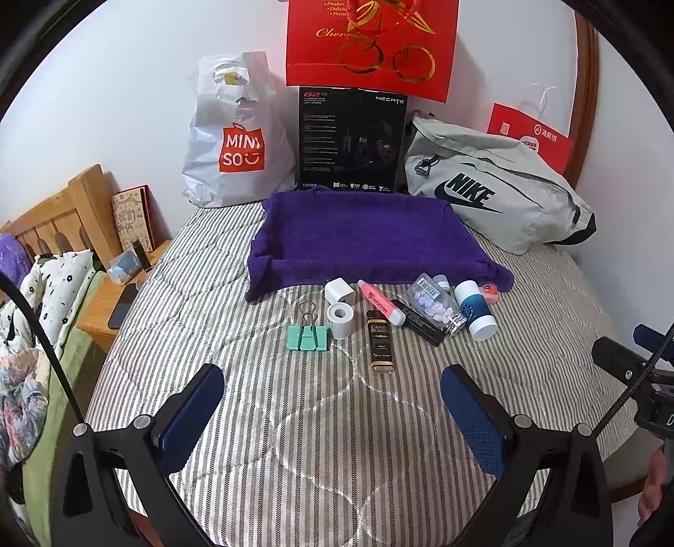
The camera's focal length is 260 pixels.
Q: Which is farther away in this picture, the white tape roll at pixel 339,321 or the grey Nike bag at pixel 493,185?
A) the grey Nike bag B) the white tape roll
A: A)
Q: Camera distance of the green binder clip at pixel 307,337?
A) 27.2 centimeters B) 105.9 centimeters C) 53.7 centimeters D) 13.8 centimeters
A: A)
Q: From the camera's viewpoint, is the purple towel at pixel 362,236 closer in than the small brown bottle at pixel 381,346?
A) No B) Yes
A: A)
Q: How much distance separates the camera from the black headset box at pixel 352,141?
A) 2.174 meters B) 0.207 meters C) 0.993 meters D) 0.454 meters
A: D)
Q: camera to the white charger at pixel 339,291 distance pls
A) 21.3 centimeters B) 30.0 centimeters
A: B)
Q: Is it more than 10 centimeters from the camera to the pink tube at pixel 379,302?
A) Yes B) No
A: A)
